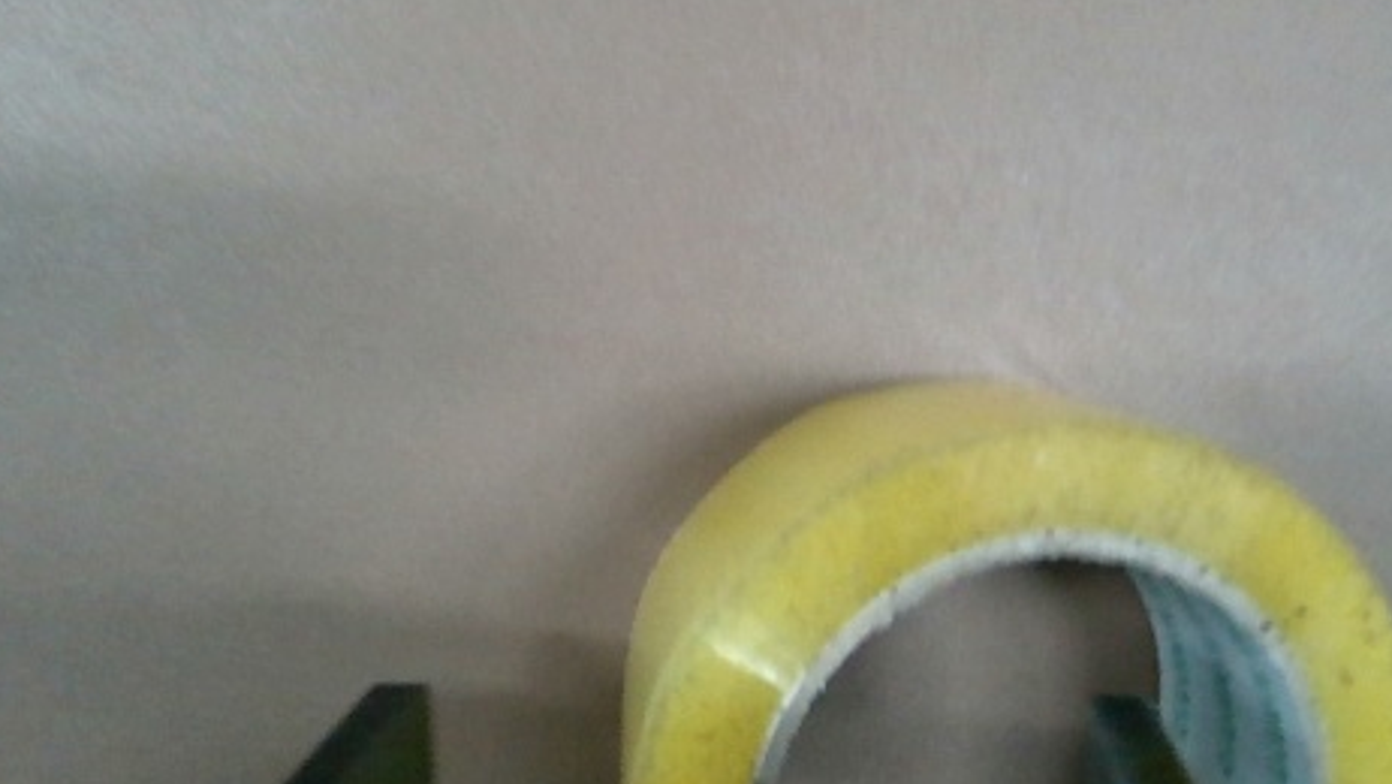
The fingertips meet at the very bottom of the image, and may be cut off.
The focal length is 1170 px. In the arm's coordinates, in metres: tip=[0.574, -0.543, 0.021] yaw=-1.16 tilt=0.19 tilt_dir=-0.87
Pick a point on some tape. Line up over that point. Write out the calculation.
Tape: pixel (766, 625)
Where the gripper would land: (761, 762)
Offset right in the image ≈ -0.003 m
Offset up in the image ≈ 0.029 m
Image right, in the arm's axes = (cos(yaw), sin(yaw)) = (cos(-1.16), sin(-1.16)) = (0.399, -0.917)
Image up, in the arm's axes = (-sin(yaw), cos(yaw)) = (0.917, 0.399)
Move = offset right × image right + offset up × image up = -0.003 × (0.399, -0.917) + 0.029 × (0.917, 0.399) = (0.025, 0.014) m
New position = tip + move = (0.574, -0.543) + (0.025, 0.014) = (0.599, -0.529) m
Distance to move = √(0.025² + 0.014²) = 0.029 m
Lined up already (within 0.02 m)? 0.029 ≥ 0.02, so no
